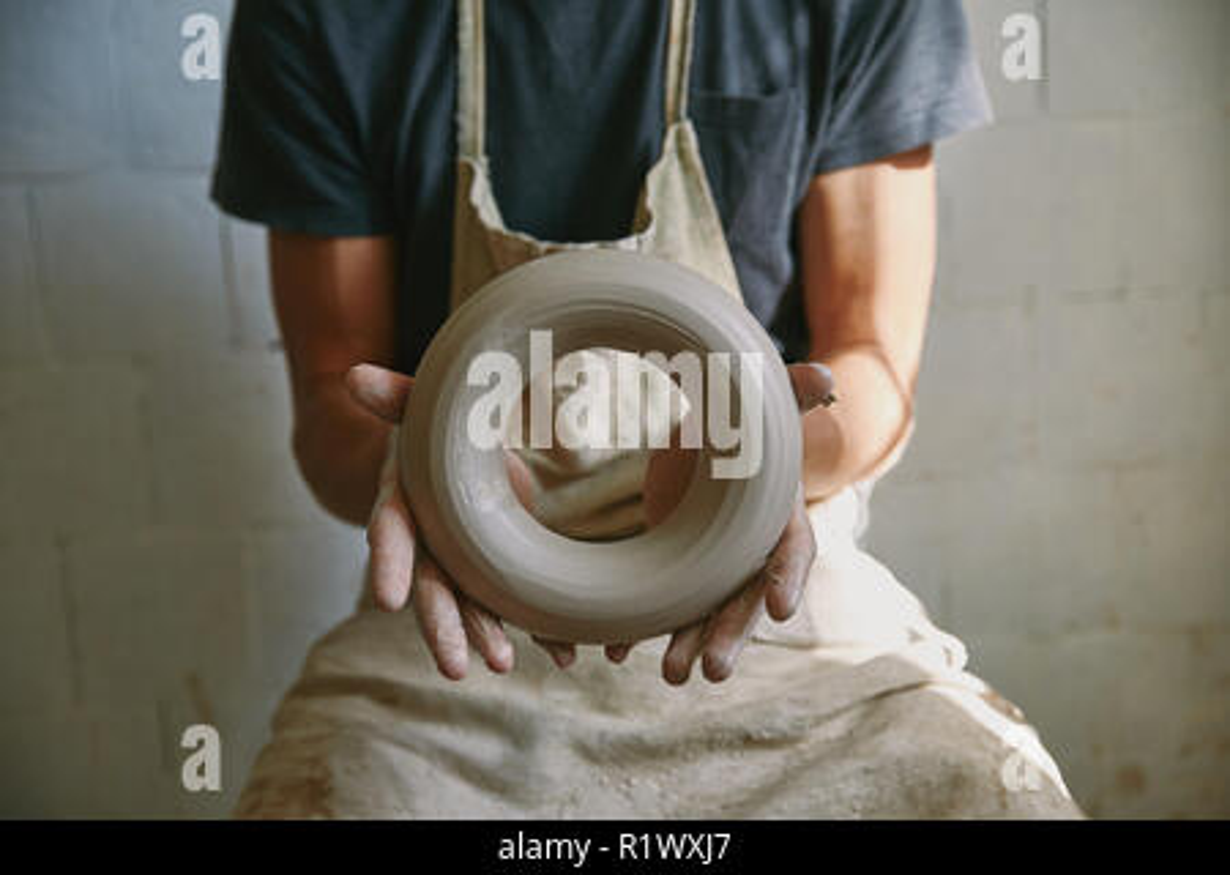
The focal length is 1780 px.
Edge to edge, how wide is the white clay pot?
Options: 0.049 m | 0.101 m | 0.210 m
0.210 m
